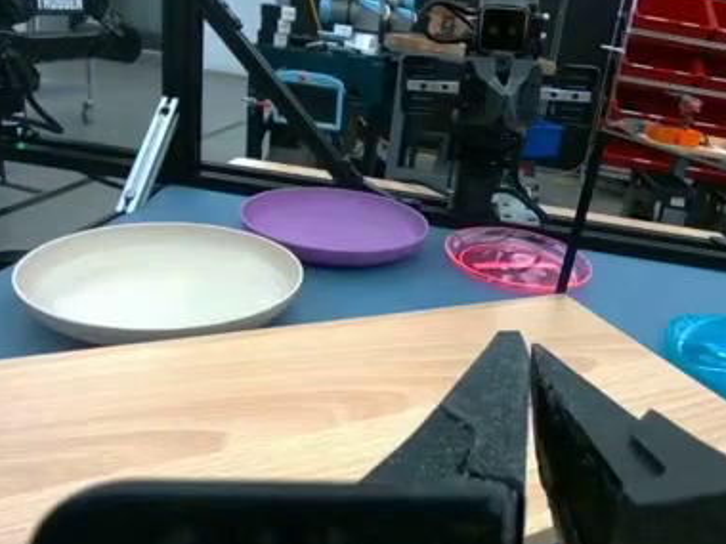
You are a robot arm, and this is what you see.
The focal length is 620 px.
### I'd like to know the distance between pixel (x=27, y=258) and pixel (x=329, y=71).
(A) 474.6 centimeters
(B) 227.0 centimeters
(B)

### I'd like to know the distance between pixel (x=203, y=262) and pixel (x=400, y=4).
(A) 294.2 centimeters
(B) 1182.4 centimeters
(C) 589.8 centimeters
(A)

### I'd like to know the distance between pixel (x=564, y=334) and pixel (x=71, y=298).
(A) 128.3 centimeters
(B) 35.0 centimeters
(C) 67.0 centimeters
(B)

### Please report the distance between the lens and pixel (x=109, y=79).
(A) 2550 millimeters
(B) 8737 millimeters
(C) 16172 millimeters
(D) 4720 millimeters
(D)

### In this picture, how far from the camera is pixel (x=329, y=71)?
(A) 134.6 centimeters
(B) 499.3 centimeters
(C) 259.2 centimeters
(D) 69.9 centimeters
(C)

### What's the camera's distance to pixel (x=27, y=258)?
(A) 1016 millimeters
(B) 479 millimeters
(B)

